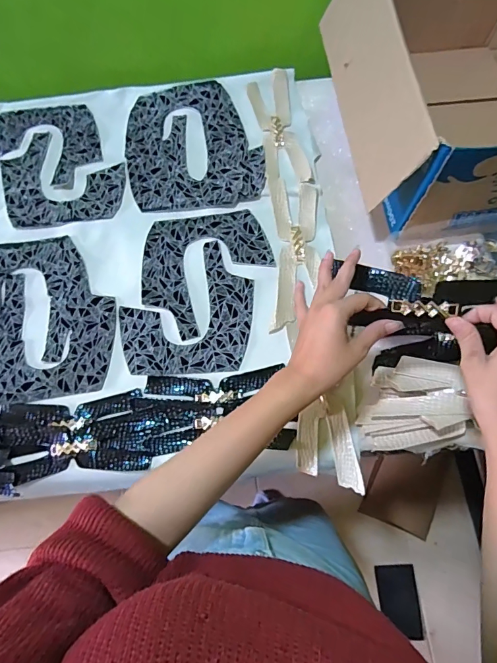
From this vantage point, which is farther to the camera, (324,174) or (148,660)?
(324,174)

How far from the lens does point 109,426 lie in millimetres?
521

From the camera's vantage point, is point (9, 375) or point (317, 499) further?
point (317, 499)

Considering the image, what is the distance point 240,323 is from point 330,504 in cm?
79.1

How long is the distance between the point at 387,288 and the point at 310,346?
3.92 inches

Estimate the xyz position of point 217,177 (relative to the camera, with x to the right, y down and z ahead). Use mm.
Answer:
(-47, -235, 615)

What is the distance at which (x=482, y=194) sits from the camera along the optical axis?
0.481 m

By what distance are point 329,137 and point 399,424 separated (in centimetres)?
46.4

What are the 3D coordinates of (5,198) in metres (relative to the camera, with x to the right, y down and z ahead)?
(-0.366, -0.201, 0.605)

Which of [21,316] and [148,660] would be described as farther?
[21,316]

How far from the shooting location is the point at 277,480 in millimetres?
1152

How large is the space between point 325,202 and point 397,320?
11.57 inches

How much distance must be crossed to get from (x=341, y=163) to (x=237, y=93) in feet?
0.687

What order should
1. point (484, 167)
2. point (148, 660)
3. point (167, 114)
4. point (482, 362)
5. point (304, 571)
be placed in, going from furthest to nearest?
point (167, 114), point (484, 167), point (482, 362), point (304, 571), point (148, 660)

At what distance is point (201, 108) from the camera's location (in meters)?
0.658

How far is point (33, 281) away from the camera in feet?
1.901

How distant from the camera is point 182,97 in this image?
26.00 inches

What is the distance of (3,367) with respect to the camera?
0.551 m

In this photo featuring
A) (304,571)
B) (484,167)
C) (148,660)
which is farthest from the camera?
(484,167)

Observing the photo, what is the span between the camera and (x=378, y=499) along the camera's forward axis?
1092 mm

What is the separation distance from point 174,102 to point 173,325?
0.382 meters

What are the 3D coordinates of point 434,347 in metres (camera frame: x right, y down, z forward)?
(0.240, 0.021, 0.520)

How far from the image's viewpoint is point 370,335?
1.304ft
